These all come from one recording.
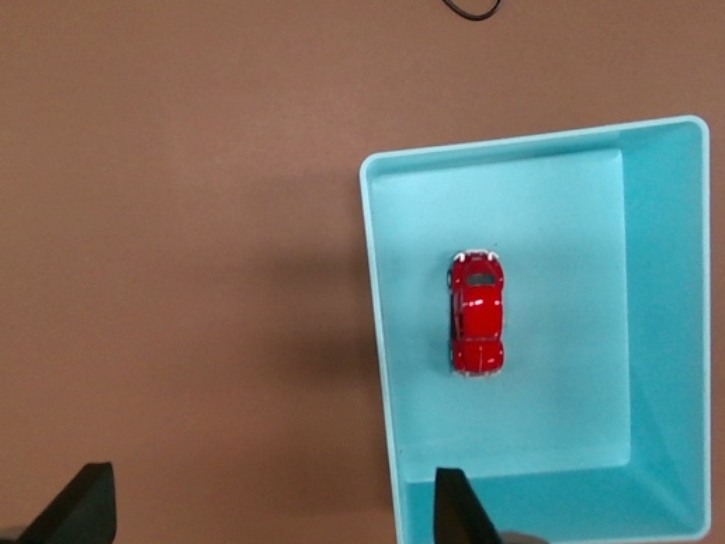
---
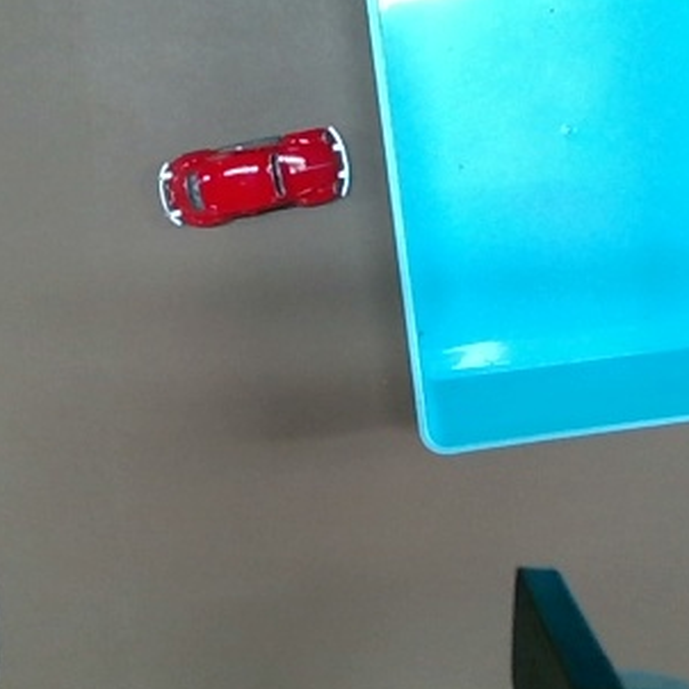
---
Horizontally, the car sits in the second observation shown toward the left.
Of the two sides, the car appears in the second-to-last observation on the right.
